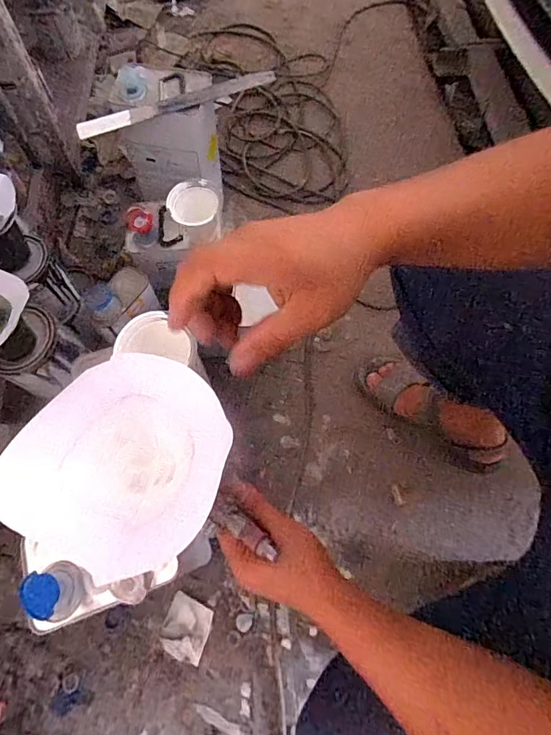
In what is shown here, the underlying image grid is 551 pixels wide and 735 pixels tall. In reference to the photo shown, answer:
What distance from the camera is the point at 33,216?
2.814ft

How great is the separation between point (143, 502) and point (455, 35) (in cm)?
153.1

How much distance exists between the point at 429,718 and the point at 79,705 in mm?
552

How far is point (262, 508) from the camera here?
1.437 feet

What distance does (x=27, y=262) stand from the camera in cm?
62.4

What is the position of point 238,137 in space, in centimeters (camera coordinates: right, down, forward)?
(-9.5, -57.8, 101.8)

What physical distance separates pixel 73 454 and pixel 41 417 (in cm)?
3.0

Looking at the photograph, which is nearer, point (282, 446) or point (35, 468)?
point (35, 468)

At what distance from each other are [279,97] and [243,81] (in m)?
0.451

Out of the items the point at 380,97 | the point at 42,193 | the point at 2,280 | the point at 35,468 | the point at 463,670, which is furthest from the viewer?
the point at 380,97

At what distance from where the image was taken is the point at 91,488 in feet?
0.894

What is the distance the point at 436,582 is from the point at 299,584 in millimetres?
405

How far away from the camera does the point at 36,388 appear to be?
2.057 feet

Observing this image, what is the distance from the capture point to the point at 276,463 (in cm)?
80.3

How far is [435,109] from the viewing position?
1.133 meters

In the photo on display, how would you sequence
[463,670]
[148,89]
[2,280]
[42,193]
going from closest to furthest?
[463,670] → [2,280] → [148,89] → [42,193]

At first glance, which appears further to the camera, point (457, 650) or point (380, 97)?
point (380, 97)

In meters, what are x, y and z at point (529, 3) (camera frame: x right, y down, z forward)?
(0.453, -0.661, 0.751)

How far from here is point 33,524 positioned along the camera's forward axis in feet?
0.774

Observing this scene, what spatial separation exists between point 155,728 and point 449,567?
466 millimetres

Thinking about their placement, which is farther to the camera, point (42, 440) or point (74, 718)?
point (74, 718)

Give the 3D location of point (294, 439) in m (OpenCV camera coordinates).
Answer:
(0.026, 0.112, 0.820)

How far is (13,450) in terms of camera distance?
24.3 cm
